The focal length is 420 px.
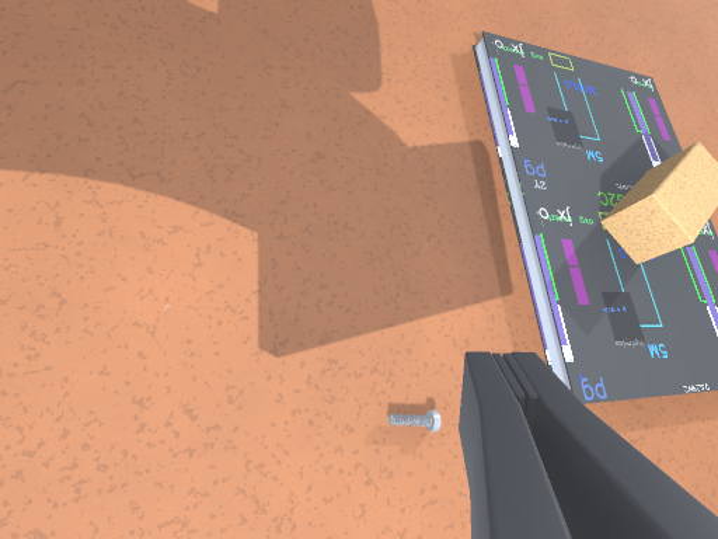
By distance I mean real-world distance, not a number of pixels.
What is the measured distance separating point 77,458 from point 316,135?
0.152m

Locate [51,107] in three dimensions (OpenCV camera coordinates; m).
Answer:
(-0.116, -0.061, 0.158)

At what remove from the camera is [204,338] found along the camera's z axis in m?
0.148

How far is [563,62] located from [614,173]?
8.1 cm

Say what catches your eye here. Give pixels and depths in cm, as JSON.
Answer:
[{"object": "bolt", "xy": [417, 420], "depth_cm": 15.8}, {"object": "box", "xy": [666, 205], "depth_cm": 19.8}, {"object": "book", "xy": [560, 205], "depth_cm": 21.9}]

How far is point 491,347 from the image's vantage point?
0.615ft

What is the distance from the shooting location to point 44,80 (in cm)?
16.1

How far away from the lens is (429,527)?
152 mm

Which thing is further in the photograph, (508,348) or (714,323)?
(714,323)

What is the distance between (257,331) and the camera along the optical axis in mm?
155

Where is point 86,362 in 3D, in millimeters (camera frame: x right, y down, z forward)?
(-87, 30, 134)

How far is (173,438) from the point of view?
5.30 inches

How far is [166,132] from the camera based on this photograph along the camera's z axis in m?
0.170

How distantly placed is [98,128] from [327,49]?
0.116 metres

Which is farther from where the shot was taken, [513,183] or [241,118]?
[513,183]

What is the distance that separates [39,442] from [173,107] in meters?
0.130

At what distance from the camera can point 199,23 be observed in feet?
0.640

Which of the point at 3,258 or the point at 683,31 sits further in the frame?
the point at 683,31
